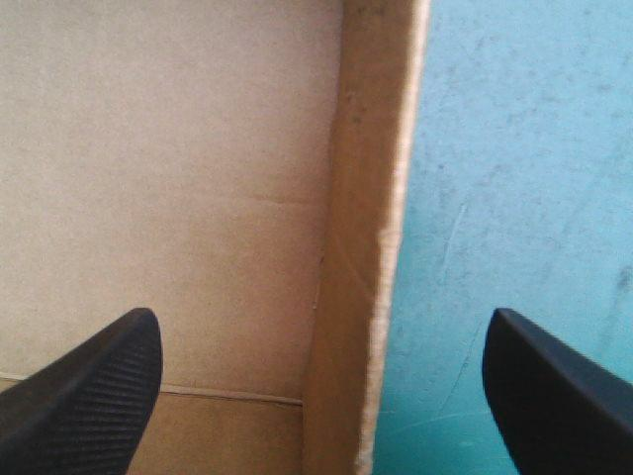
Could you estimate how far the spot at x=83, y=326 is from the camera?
About 20.0 cm.
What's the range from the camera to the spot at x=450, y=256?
About 19.7 cm.
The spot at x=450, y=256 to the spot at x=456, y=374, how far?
Around 5.0 cm, point to point.
